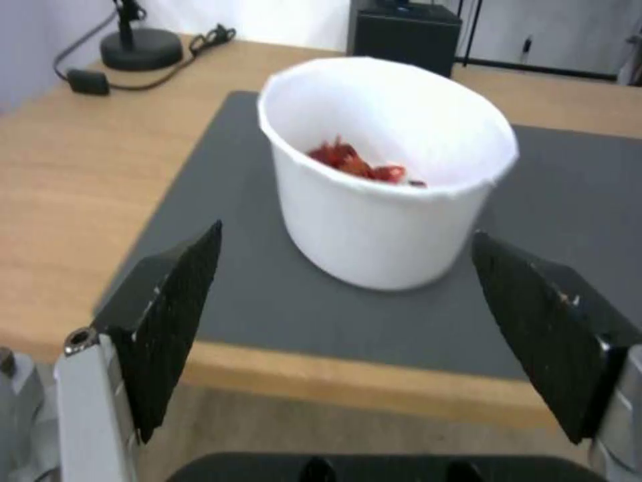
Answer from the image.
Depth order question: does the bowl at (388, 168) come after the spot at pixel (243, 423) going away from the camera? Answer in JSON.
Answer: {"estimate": false}
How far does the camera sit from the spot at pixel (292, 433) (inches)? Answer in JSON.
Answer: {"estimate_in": 40.0}
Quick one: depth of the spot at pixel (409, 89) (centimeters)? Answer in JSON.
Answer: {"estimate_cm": 38.2}
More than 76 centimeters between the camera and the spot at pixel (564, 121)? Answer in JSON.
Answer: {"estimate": false}
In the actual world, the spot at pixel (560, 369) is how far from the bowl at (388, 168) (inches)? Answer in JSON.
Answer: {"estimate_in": 12.7}
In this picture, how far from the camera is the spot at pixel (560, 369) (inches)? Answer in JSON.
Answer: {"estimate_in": 3.2}
